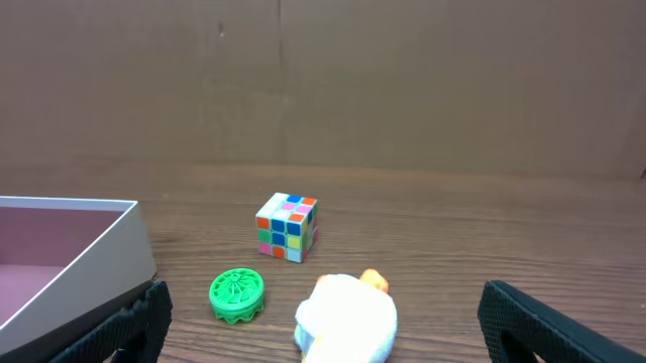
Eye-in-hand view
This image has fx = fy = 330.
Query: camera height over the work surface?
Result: Approx. 0.258 metres
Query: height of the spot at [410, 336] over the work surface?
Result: Approx. 0.000 metres
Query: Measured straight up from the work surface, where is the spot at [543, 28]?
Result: Approx. 0.247 metres
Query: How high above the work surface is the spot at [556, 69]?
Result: Approx. 0.187 metres
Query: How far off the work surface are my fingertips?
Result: Approx. 0.185 metres
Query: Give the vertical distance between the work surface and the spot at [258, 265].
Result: Approx. 0.000 metres
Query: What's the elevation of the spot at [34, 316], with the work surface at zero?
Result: Approx. 0.083 metres
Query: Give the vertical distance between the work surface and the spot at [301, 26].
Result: Approx. 0.246 metres
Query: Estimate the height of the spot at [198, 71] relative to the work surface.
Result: Approx. 0.173 metres
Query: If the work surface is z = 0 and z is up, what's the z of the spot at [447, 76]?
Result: Approx. 0.171 metres
